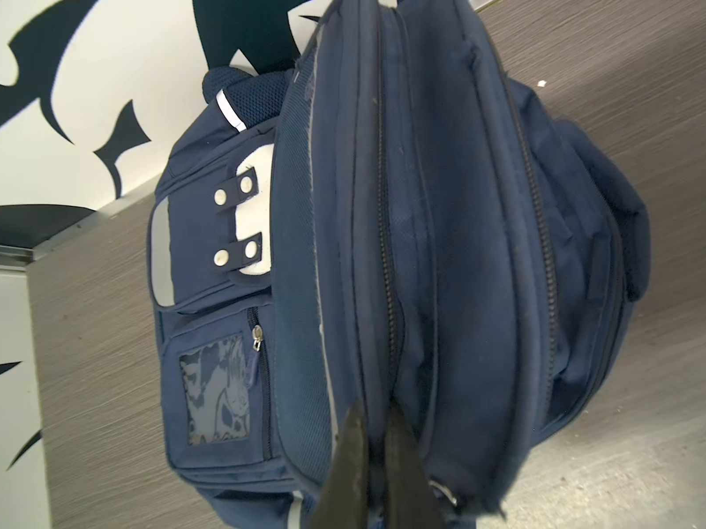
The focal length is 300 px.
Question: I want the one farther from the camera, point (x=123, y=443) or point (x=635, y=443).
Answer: Point (x=123, y=443).

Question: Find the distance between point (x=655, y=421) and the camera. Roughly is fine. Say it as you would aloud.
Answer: Nine inches.

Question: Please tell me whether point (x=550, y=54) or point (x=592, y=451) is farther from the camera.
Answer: Point (x=550, y=54).

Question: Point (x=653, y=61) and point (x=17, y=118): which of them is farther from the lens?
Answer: Point (x=17, y=118).

